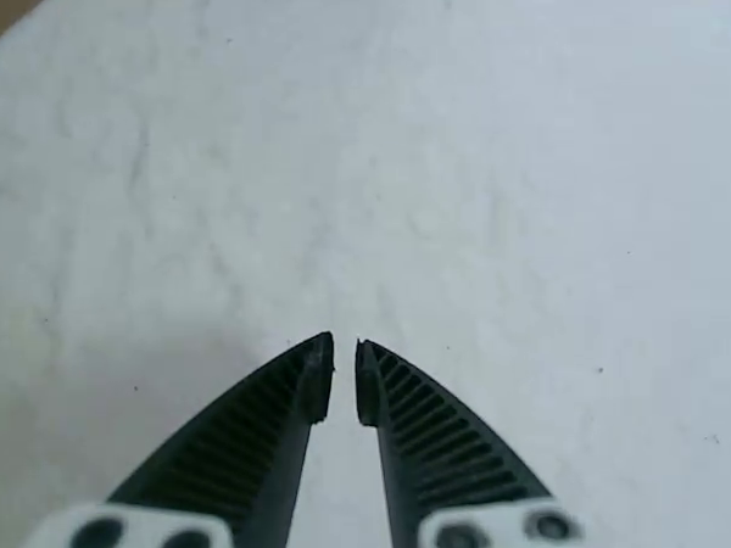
Prompt: What is the true 3D distance from point (503, 524) to point (673, 22)?
[A] 380 mm [B] 218 mm [C] 125 mm [D] 662 mm
Response: A

Prompt: How much distance separates the camera from point (503, 524)?
[A] 74 mm [B] 144 mm [C] 38 mm [D] 281 mm
Response: A

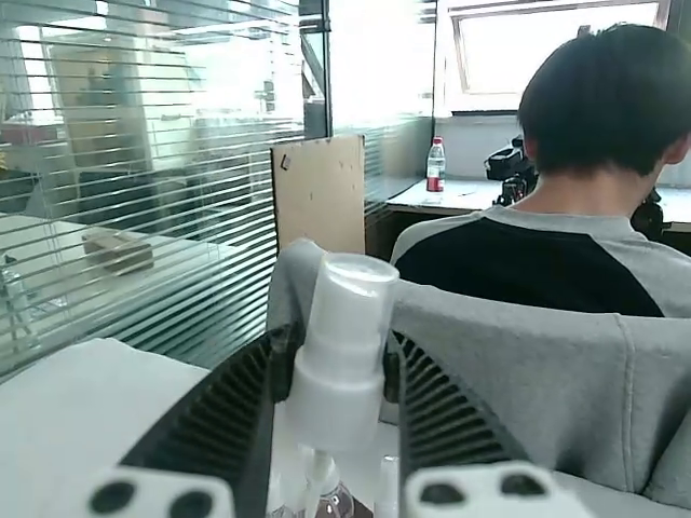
Prompt: What is the true 3D distance from point (121, 310) to point (217, 58)?
[A] 580 mm [B] 1056 mm [C] 319 mm
Response: A

Prompt: How much distance separates the camera from point (655, 468)?
[A] 239 mm [B] 452 mm [C] 1616 mm [D] 854 mm
Response: B

